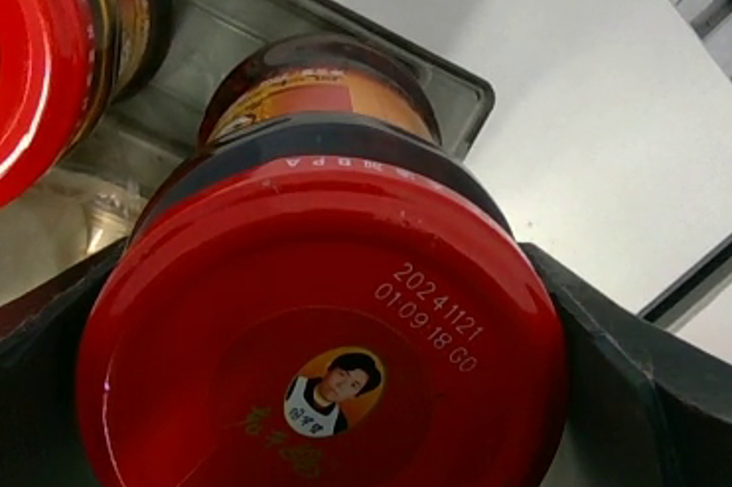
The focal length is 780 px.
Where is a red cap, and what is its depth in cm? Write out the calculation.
Position in the image: (324, 371)
Edges: (95, 470), (544, 290)
Span in pixels = sqrt((544 - 95)**2 + (470 - 290)**2) = 484 px
Real span ~ 6.4 cm
Distance = focal length * real span / span in pixels = 780 * 6.4 / 484 = 10.3 cm
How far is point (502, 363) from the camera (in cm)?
10.1
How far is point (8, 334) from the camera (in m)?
0.095
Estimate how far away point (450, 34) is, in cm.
27.4
